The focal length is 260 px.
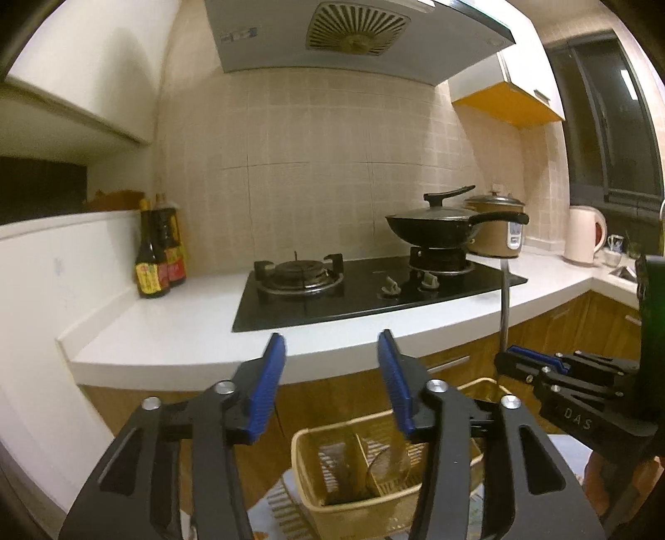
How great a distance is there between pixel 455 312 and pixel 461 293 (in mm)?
98

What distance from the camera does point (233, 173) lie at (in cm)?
79.2

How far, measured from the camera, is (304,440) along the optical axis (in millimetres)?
168

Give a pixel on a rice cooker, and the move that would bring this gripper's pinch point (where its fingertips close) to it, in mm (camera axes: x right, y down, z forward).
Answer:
(498, 229), offset (636, -216, 686)

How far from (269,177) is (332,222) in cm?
28.2

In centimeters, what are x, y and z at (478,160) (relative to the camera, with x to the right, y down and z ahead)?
(69.9, -55.6, 99.3)

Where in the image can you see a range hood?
[357,37]

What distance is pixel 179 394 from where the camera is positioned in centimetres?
32.3

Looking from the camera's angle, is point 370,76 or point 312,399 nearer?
point 312,399

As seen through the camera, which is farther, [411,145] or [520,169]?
[520,169]

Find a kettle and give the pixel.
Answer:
[584, 234]

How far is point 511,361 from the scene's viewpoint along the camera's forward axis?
149 mm

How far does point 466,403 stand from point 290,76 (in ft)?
3.48

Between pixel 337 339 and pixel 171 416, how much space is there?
327 mm

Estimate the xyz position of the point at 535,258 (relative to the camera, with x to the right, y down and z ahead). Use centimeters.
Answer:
(86.5, -7.8, 83.6)

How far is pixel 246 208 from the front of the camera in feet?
2.74

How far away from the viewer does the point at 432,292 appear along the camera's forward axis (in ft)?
1.73

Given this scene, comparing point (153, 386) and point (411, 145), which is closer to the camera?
point (153, 386)

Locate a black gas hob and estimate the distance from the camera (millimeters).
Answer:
[374, 290], 564 millimeters

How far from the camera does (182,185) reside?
0.76 m

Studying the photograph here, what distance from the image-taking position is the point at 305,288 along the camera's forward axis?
1.930 feet

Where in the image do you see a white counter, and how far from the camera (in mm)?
(174, 332), 404 mm

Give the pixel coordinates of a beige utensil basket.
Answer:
(332, 506)
